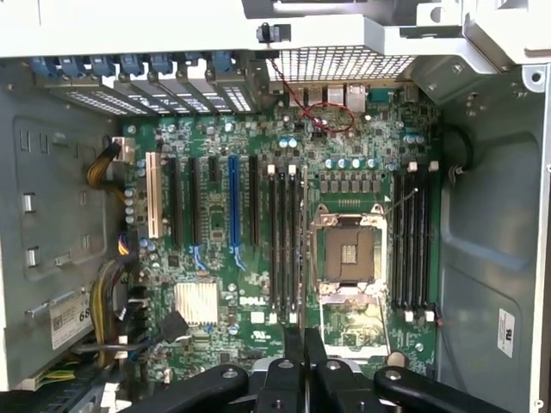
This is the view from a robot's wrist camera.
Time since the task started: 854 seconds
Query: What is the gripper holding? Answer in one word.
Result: Nothing
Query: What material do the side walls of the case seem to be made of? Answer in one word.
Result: Metal
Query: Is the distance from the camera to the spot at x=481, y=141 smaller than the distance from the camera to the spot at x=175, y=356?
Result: yes
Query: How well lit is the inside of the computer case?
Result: Fairly bright and clear
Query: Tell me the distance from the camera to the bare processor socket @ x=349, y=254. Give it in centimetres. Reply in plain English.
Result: Close to 34.9 cm.
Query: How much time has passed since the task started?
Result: 854 seconds have passed since the task started.
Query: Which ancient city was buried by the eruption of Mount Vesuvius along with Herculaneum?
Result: Pompeii was buried along with Herculaneum in 79 AD.
